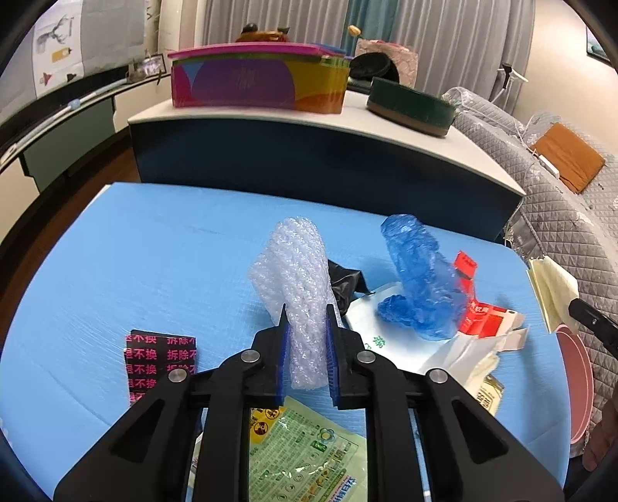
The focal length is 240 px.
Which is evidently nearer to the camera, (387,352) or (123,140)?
(387,352)

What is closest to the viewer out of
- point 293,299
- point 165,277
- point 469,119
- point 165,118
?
point 293,299

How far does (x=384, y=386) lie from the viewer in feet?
0.20

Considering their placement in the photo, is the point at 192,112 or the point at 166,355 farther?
the point at 192,112

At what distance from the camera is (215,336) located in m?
0.16

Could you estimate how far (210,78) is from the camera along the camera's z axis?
0.728ft

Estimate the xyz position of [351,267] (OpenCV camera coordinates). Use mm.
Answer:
(40, 15, 229)

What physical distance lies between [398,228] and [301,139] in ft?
0.49

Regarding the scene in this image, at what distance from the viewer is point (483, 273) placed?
24.9cm

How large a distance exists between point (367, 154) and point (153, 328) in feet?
0.89

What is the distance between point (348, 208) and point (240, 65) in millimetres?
229

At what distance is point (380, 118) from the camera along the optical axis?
29.5cm

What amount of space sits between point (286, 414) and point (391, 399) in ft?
0.35

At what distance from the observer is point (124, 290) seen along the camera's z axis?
17.0 centimetres

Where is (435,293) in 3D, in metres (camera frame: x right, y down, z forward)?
(0.082, 0.027, 0.138)

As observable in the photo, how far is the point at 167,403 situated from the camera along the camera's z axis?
0.05 meters

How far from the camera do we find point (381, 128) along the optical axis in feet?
0.83

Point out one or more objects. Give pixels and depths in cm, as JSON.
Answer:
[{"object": "blue plastic bag", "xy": [419, 278], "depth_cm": 14.4}, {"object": "black crumpled bag", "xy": [345, 284], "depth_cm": 17.9}, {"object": "green printed pouch", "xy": [301, 452], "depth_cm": 11.2}, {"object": "blue table", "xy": [154, 247], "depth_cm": 20.9}]
